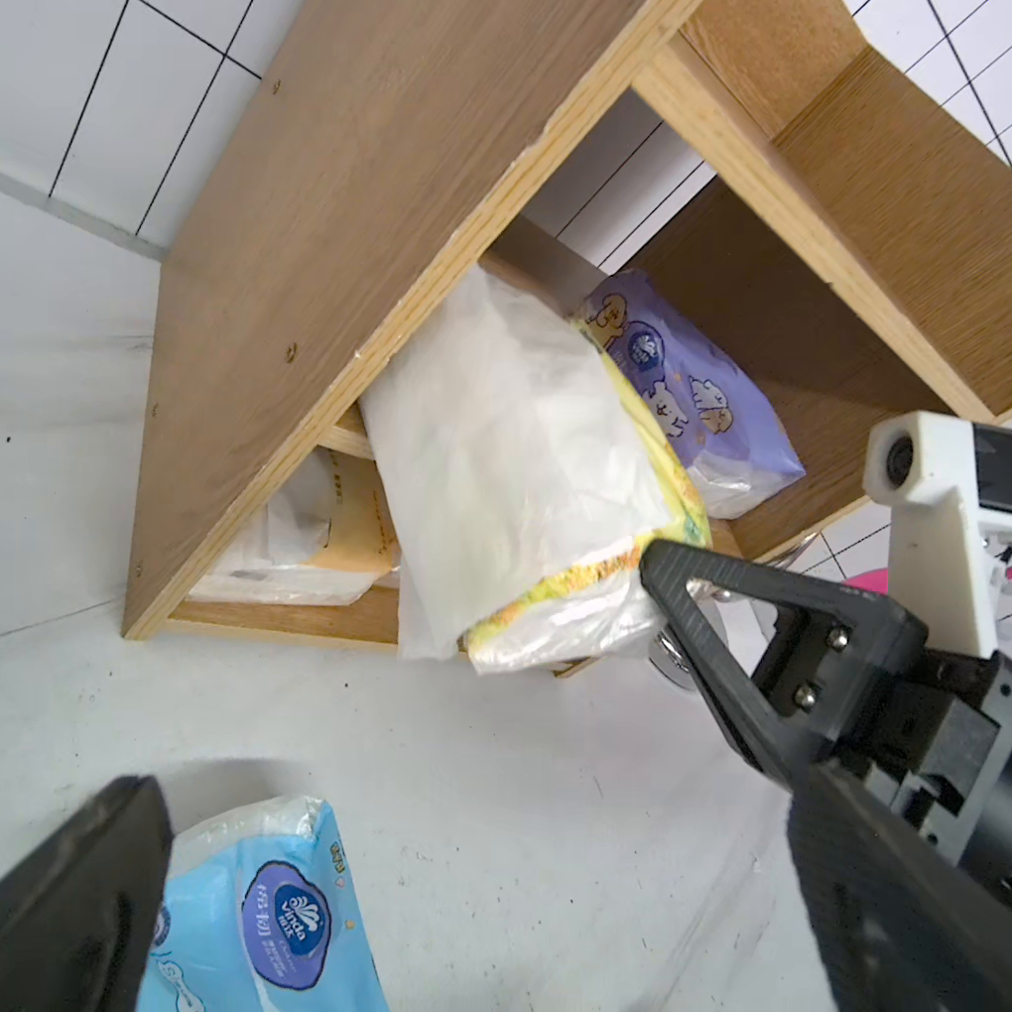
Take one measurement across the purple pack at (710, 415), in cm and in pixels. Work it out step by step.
True span ≈ 15.0 cm
Edges: (616, 275), (765, 498)
Span in the image = √((765 − 616)² + (498 − 275)²) = 268 px
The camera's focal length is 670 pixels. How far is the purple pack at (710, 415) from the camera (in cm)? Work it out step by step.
Depth = focal length × true span ÷ span in the image = 670 × 15.0 ÷ 268 = 37.5 cm
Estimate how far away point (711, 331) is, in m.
0.48
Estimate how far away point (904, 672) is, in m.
0.19
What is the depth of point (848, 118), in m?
0.44
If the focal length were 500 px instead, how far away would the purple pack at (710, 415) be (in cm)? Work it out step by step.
Depth = focal length × true span ÷ span in the image = 500 × 15.0 ÷ 268 = 28.0 cm
